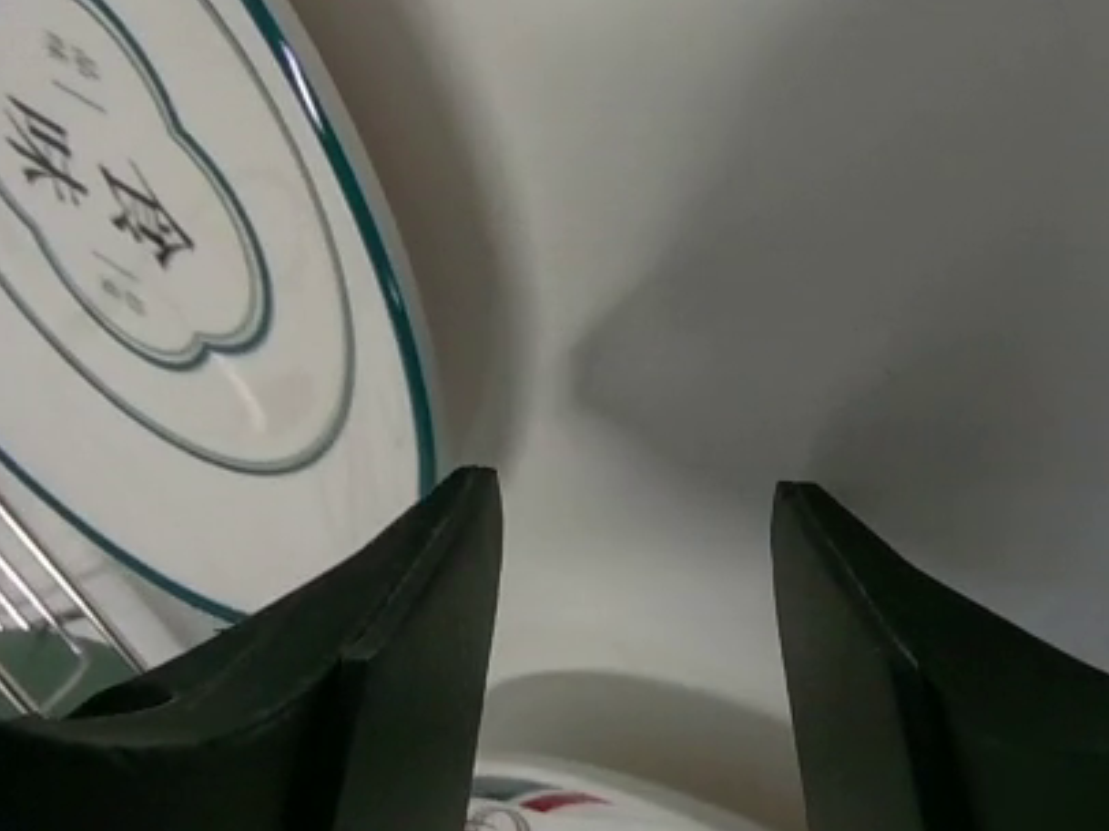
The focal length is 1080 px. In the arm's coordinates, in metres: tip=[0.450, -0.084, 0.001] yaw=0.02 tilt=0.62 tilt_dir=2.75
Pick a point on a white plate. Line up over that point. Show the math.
White plate: pixel (83, 195)
Spot straight below the gripper: (685, 438)
Gap right in the picture ≈ -0.139 m
Gap up in the picture ≈ 0.004 m
Picture right, in the arm's axes = (cos(yaw), sin(yaw)) = (cos(0.02), sin(0.02)) = (1.000, 0.020)
Picture up, in the arm's axes = (-sin(yaw), cos(yaw)) = (-0.020, 1.000)
Move = gap right · picture right + gap up · picture up = -0.139 · (1.000, 0.020) + 0.004 · (-0.020, 1.000) = (-0.139, 0.001) m
New position = tip + move = (0.450, -0.084) + (-0.139, 0.001) = (0.311, -0.083) m
Distance to move = √((-0.139)² + 0.001²) = 0.139 m
Lined up before the move (within 0.02 m)? 0.139 ≥ 0.02, so no
